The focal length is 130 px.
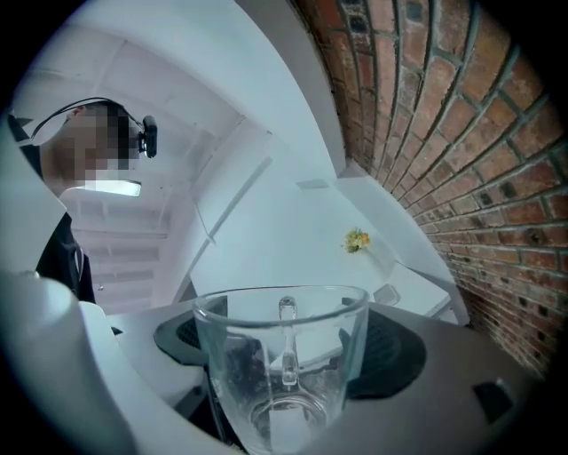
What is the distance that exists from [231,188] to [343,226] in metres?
1.24

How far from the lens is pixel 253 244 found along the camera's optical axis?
4.275 feet

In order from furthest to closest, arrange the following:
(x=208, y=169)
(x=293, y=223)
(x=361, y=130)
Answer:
(x=208, y=169)
(x=293, y=223)
(x=361, y=130)

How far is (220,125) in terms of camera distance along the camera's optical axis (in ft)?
4.85

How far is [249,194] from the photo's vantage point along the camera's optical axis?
137.0 centimetres

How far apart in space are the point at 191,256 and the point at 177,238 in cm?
72.1

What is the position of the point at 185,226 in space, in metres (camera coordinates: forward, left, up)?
(2.005, 1.705, 0.075)

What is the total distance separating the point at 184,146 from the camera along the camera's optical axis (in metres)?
1.47

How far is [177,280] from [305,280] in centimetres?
265.6

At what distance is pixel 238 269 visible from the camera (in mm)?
1392

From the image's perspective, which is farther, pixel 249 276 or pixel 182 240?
pixel 182 240

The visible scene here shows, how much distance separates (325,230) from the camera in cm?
98.2

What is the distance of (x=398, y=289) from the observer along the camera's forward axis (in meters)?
0.46

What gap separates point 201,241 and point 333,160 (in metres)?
1.85

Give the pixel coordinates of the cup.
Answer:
(284, 356)

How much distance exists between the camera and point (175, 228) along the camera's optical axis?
2.24 metres

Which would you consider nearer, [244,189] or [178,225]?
[244,189]

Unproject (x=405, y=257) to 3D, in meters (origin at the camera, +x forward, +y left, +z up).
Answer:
(0.595, -0.678, -0.150)
